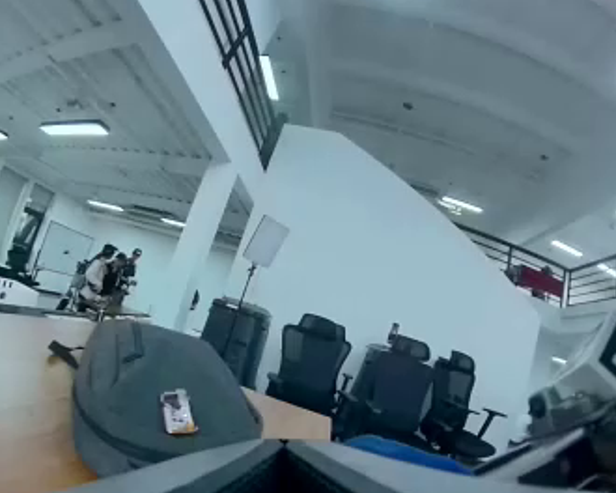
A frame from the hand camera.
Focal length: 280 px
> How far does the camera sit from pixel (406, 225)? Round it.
It's 3.58 meters away.
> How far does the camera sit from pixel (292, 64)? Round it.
It's 4.43 meters away.
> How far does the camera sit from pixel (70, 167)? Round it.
It's 3.87 meters away.
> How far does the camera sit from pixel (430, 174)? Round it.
It's 6.22 meters away.
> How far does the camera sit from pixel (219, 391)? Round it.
It's 0.41 meters away.
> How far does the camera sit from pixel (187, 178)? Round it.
It's 3.90 meters away.
